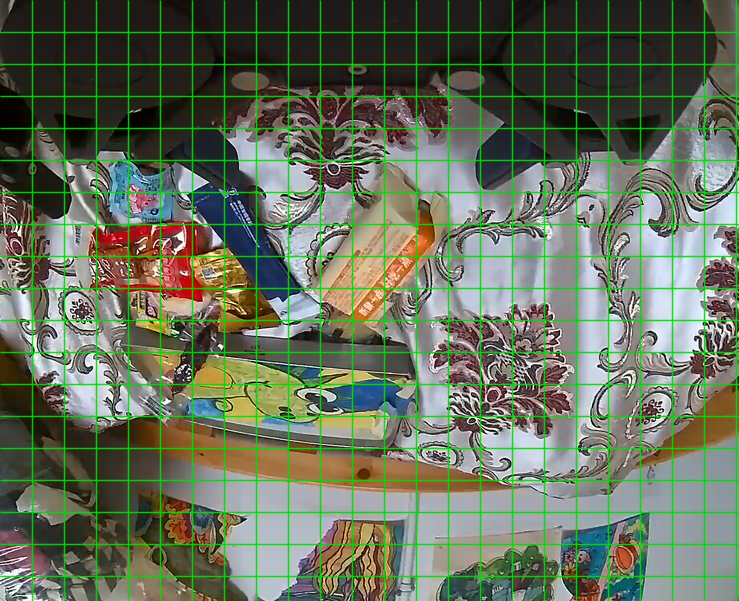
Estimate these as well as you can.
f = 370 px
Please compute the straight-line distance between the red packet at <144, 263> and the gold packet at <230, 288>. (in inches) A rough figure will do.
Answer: 4 inches
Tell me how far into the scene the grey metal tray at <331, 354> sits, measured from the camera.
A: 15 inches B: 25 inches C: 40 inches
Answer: A
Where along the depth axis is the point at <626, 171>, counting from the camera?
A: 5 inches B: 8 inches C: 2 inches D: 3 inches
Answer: B
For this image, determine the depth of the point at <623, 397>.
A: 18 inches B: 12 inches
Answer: B
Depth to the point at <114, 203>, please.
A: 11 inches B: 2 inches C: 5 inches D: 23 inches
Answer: A
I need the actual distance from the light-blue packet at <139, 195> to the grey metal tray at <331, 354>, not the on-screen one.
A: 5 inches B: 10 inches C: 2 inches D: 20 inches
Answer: B
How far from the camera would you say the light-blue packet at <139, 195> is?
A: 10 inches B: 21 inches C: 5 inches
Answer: A
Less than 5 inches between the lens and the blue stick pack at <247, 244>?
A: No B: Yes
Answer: A
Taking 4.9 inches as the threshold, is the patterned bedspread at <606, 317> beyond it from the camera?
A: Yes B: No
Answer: A
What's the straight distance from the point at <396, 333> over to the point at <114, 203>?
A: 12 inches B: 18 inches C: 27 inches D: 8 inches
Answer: A
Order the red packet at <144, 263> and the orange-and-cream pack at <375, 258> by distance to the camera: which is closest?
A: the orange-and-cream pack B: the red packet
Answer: A
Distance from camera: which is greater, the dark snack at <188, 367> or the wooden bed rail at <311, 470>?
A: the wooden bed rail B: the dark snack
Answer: A
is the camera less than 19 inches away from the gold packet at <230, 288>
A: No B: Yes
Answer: B
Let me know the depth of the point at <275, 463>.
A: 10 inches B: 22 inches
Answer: B
